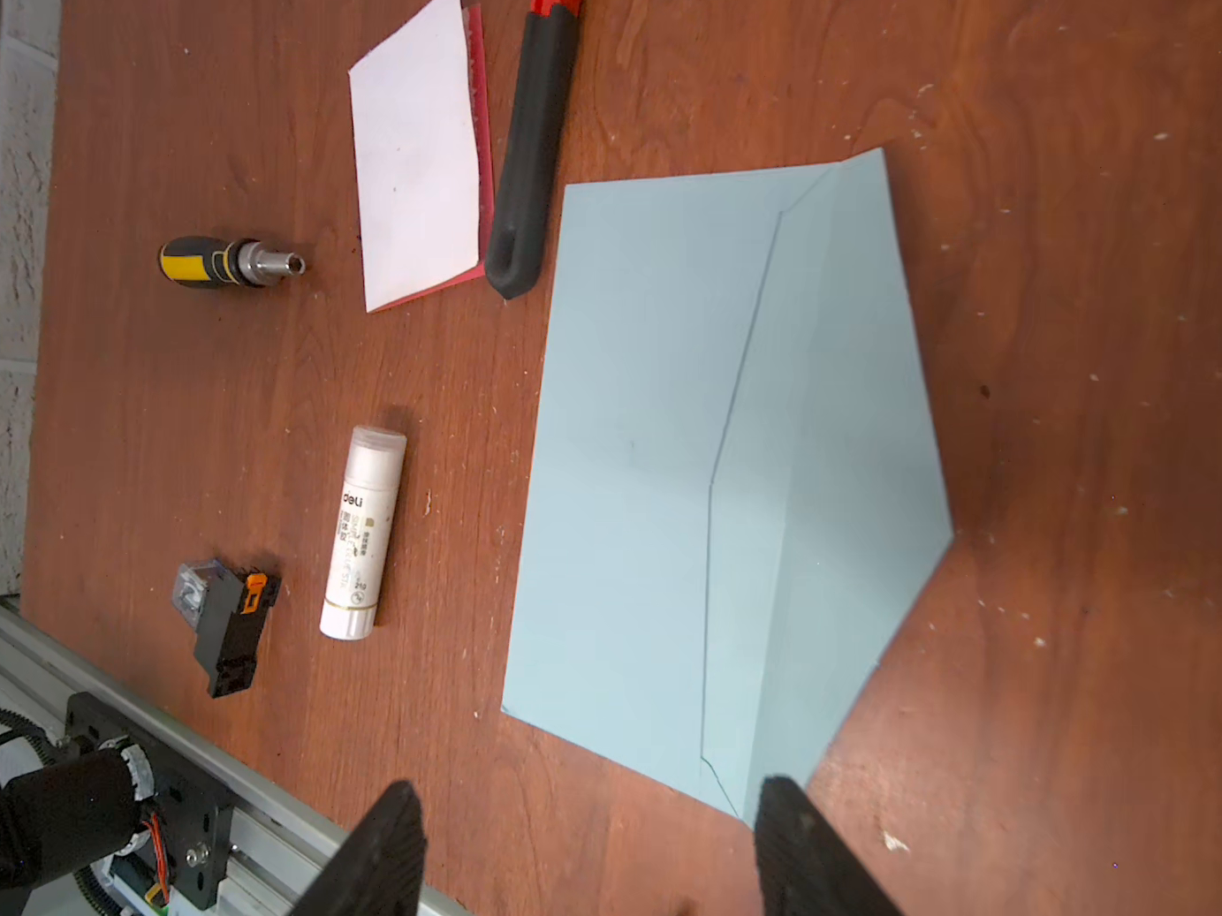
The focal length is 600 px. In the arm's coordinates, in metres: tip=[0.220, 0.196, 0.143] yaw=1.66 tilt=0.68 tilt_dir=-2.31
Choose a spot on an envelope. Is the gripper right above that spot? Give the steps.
Envelope: at (629, 471)
Where the gripper would land: (764, 627)
Error right in the picture ≈ -0.054 m
Error up in the picture ≈ 0.054 m
Picture right, in the arm's axes = (cos(yaw), sin(yaw)) = (cos(1.66), sin(1.66)) = (-0.089, 0.996)
Picture up, in the arm's axes = (-sin(yaw), cos(yaw)) = (-0.996, -0.089)
Move = error right × picture right + error up × picture up = -0.054 × (-0.089, 0.996) + 0.054 × (-0.996, -0.089) = (-0.049, -0.059) m
Target = tip + move = (0.220, 0.196) + (-0.049, -0.059) = (0.171, 0.137) m
Distance to move = √((-0.049)² + (-0.059)²) = 0.077 m
Lined up (within 0.02 m)? 0.077 ≥ 0.02, so no
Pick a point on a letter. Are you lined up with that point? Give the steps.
Letter: at (417, 157)
Where the gripper would land: (764, 627)
Error right in the picture ≈ -0.168 m
Error up in the picture ≈ 0.202 m
Picture right, in the arm's axes = (cos(yaw), sin(yaw)) = (cos(1.66), sin(1.66)) = (-0.089, 0.996)
Picture up, in the arm's axes = (-sin(yaw), cos(yaw)) = (-0.996, -0.089)
Move = error right × picture right + error up × picture up = -0.168 × (-0.089, 0.996) + 0.202 × (-0.996, -0.089) = (-0.186, -0.185) m
Target = tip + move = (0.220, 0.196) + (-0.186, -0.185) = (0.034, 0.011) m
Distance to move = √((-0.186)² + (-0.185)²) = 0.262 m
Lined up (within 0.02 m)? 0.262 ≥ 0.02, so no
